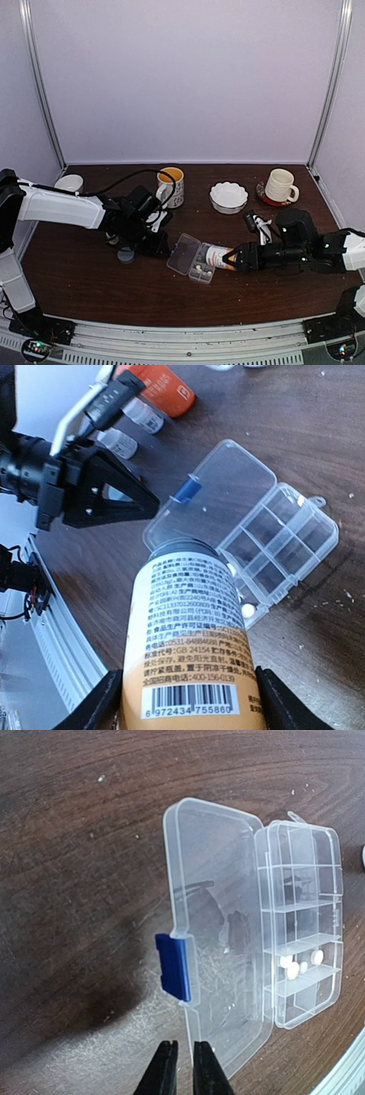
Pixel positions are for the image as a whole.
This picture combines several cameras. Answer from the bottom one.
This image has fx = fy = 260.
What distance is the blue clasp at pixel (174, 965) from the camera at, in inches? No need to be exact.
I'd say 4 inches.
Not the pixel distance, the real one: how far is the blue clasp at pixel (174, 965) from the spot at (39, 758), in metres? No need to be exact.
Looks like 0.11 metres.
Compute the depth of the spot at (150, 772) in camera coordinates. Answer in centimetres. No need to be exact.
That's 12 centimetres.
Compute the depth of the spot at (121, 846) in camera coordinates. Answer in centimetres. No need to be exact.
I'd estimate 11 centimetres.
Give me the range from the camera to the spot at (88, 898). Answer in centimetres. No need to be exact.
Estimated at 11 centimetres.
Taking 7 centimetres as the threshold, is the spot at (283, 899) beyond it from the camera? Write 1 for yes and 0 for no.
1
